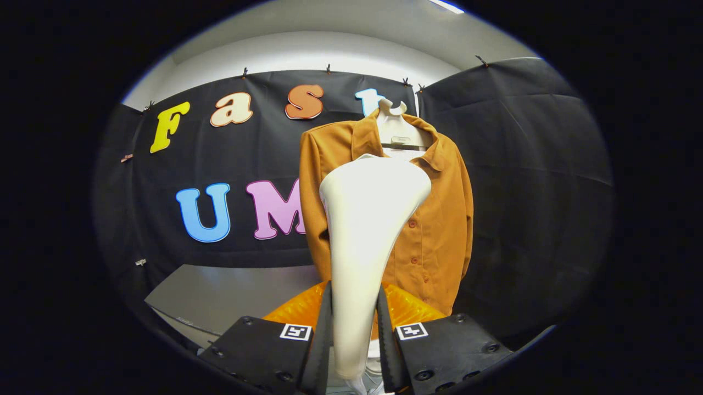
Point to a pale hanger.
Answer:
(396, 129)

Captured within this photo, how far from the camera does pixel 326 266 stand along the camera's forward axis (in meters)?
0.33

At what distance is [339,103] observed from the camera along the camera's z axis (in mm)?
855

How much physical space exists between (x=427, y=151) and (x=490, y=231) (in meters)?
0.69

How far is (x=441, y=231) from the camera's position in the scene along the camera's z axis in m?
0.38

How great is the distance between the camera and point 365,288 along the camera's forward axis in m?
0.11

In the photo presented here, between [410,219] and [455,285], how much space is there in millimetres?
282

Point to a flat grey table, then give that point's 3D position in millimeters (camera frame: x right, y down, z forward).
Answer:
(219, 296), at (-334, 260, 287)

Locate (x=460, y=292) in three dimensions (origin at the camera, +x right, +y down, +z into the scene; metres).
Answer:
(0.633, 0.608, 0.822)

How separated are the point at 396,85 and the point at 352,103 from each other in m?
0.45

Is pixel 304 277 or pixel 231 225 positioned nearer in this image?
pixel 304 277

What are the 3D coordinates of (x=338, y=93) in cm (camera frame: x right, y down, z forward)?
(-10.0, -73.5, 84.4)

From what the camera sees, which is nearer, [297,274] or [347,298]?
[347,298]

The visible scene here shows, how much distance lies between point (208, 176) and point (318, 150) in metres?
0.73

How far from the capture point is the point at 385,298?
10.2 cm

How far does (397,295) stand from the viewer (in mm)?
104

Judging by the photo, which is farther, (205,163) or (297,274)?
(205,163)

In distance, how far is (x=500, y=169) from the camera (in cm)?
65.0

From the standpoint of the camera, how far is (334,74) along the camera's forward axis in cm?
82.0
